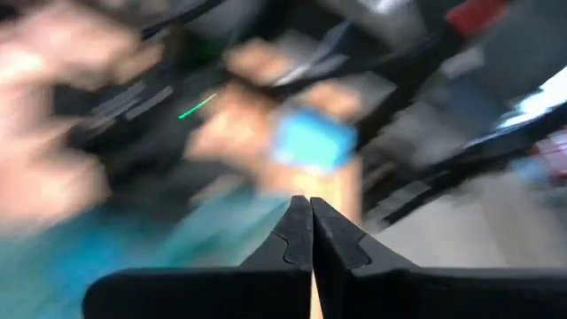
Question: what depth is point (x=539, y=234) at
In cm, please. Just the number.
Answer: 223.7

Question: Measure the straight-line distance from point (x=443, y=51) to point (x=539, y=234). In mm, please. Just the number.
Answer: 2637

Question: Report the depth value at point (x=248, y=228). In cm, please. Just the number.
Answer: 39.0

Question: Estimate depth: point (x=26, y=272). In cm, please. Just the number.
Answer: 26.4

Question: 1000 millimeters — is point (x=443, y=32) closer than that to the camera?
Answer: Yep

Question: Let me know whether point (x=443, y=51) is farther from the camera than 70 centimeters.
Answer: Nope

